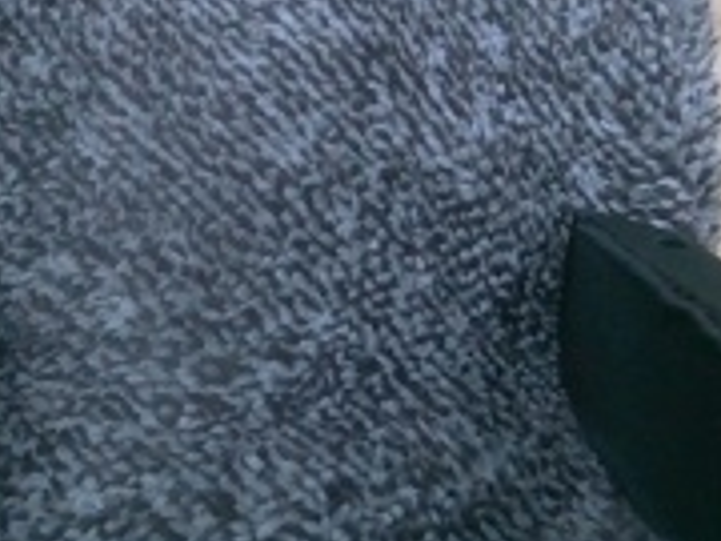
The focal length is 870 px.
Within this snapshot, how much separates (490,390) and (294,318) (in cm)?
2.2

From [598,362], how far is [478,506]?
0.061ft

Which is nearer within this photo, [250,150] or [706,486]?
[706,486]

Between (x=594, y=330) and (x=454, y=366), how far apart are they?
14 mm

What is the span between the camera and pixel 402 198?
100 millimetres

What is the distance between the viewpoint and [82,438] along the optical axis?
8.7 centimetres

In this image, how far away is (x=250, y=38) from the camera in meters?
0.10

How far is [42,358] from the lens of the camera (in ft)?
0.29

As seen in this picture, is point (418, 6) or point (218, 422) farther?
point (418, 6)

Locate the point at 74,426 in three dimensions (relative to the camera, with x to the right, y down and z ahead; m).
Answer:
(-0.030, 0.016, 0.088)

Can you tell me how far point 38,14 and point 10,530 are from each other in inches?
2.41

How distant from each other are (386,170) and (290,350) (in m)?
0.02

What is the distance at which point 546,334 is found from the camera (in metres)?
0.10

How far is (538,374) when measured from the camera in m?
0.10

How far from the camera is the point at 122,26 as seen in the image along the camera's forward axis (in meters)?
0.10

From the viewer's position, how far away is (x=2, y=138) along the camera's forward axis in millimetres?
95

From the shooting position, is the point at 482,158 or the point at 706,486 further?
the point at 482,158

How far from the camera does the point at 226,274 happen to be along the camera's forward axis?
9.5 cm

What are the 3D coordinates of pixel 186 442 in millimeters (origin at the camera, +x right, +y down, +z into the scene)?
(-18, 18, 89)

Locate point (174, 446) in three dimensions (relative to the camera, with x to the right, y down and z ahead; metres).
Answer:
(-0.019, 0.018, 0.088)

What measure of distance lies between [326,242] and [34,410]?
0.04 meters
